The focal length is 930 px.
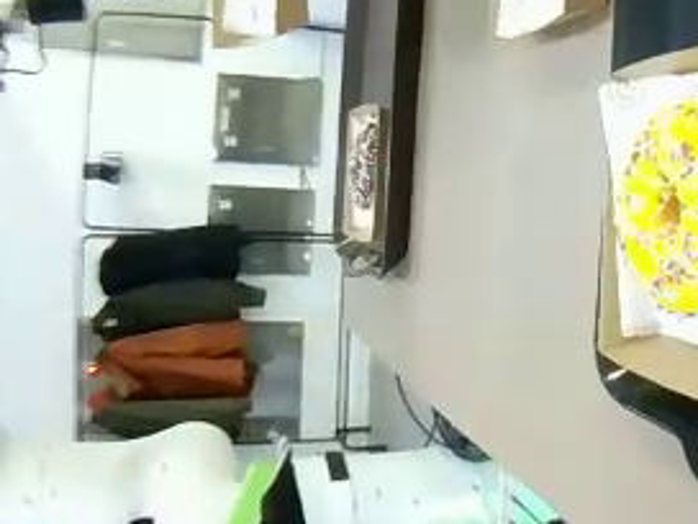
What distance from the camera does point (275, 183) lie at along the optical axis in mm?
4621

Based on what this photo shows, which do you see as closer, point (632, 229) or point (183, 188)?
point (632, 229)

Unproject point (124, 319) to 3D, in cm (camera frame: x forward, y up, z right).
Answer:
(410.9, -26.1, -101.5)

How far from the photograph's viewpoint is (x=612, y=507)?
51.9 centimetres

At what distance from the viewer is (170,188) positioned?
4.543 meters

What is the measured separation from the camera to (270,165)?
15.175 ft

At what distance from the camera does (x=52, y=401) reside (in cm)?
442.1

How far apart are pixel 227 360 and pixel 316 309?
24.87 inches

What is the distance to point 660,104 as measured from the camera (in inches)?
15.71

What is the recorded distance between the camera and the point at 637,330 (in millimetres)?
438

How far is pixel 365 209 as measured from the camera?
3.226 feet

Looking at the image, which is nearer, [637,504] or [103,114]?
[637,504]

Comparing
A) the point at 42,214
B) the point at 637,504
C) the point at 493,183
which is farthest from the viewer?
the point at 42,214

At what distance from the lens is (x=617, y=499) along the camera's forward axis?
515mm

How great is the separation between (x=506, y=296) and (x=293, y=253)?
3.935 metres

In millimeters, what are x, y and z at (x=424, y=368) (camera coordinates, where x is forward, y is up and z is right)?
(882, -102, 71)

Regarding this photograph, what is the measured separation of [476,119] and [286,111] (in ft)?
12.967

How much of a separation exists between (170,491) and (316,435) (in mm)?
3658

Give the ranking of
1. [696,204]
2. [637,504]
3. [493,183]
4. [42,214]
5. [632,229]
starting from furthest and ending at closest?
[42,214], [493,183], [637,504], [632,229], [696,204]

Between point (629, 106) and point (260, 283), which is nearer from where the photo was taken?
point (629, 106)

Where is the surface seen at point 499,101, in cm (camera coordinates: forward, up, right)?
(70.5, 12.4, 11.5)

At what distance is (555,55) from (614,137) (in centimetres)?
19.0

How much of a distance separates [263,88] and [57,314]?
4.956 feet
